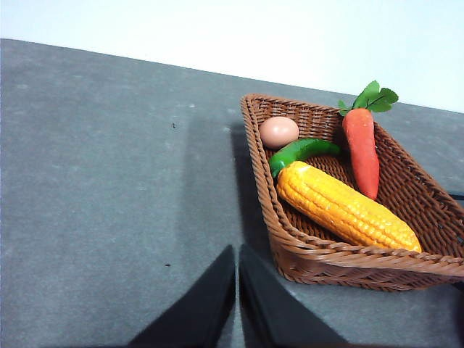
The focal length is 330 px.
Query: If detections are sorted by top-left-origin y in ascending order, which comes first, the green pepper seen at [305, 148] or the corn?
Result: The green pepper.
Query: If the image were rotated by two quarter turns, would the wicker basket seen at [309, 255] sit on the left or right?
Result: Left.
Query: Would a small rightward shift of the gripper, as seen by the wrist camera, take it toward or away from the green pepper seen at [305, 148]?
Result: Toward.
